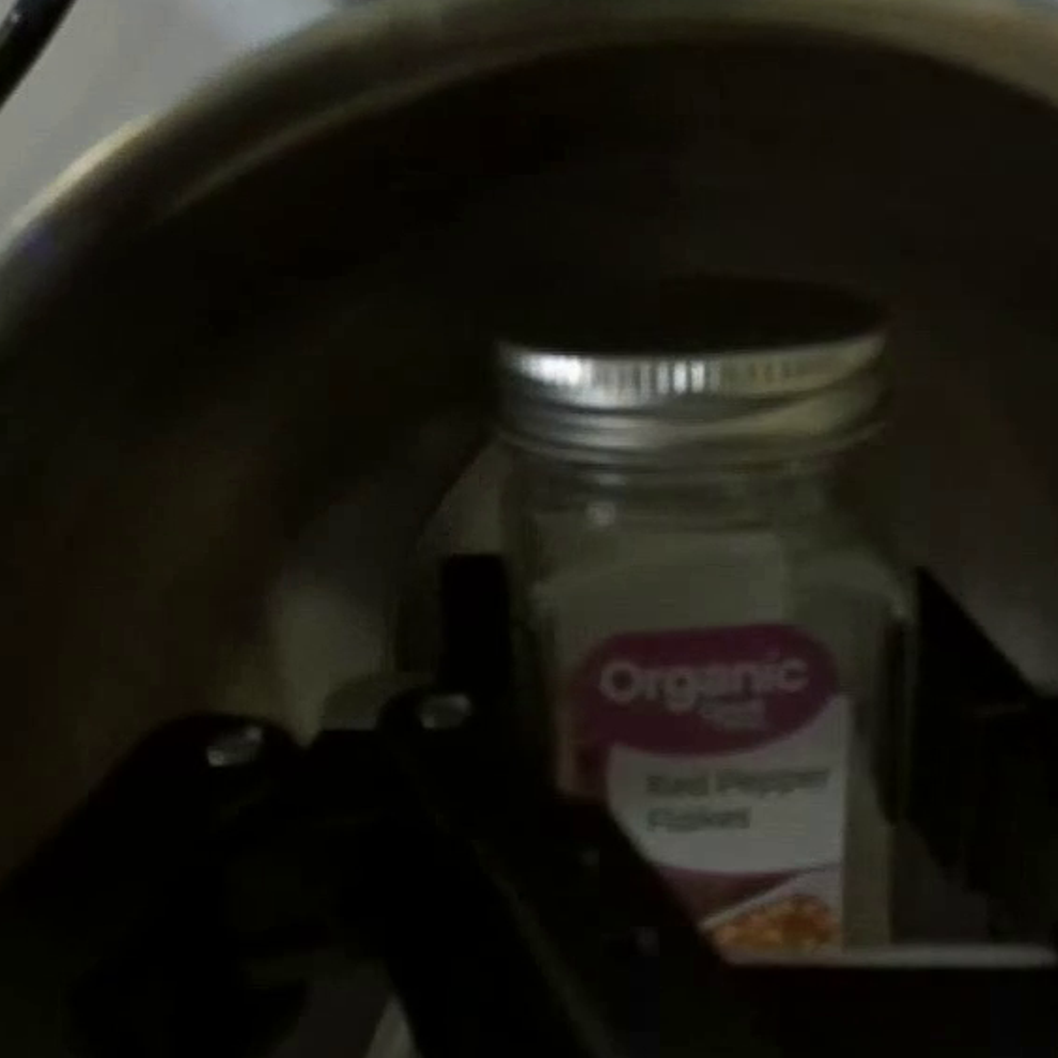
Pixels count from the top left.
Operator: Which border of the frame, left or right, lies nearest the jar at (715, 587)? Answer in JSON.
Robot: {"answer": "right"}
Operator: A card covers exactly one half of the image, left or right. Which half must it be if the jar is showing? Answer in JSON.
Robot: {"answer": "left"}
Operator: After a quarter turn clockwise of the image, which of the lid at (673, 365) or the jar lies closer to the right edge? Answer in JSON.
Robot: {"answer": "the lid"}
